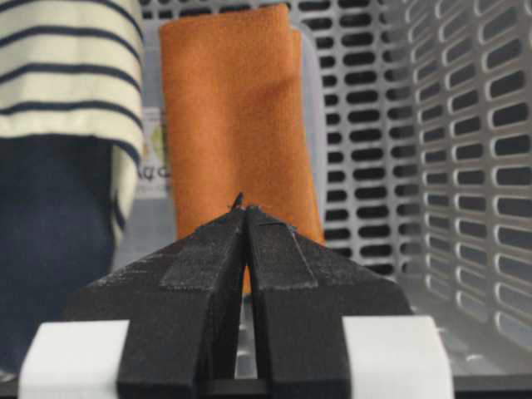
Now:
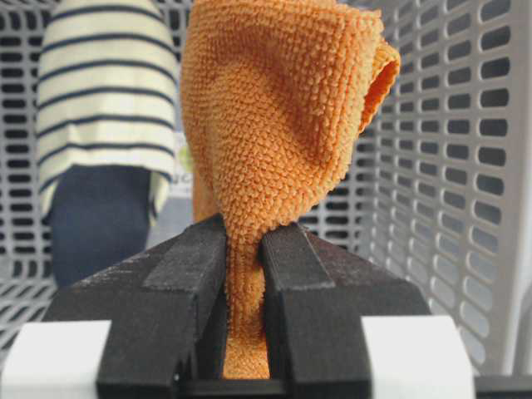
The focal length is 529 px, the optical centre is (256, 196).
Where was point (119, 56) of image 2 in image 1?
out of view
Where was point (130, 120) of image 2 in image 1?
[73, 67]
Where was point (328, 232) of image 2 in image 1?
[365, 247]
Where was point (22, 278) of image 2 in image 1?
out of view
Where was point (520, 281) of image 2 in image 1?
out of view
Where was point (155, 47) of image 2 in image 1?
out of view
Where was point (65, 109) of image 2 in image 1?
out of view
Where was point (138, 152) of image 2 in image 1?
[85, 114]
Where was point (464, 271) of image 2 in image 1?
out of view
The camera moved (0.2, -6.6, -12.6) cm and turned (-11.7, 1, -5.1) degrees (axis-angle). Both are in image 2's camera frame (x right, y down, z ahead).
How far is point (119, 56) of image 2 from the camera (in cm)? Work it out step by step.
Same point in image 1: out of view, so can't triangulate
Depth by eye ≈ 35.3 cm
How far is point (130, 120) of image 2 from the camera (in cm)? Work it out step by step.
Same point in image 1: (73, 67)
Lens distortion: small
With the camera's turn undone = (73, 67) rotated by (11.7, -1, 5.1) degrees = (66, -75)
Disparity in y = -75 - 120 = -195 px
Pixels from centre = -75 - 196 = -271 px
Depth = (focal length · move down - pixels from centre · move ahead) / disparity = (529 · (-6.6) - (-271) · (-12.6)) / (-195) = (-3491.4 - 3414.6) / (-195) = -6906 / (-195) = 35.4 cm
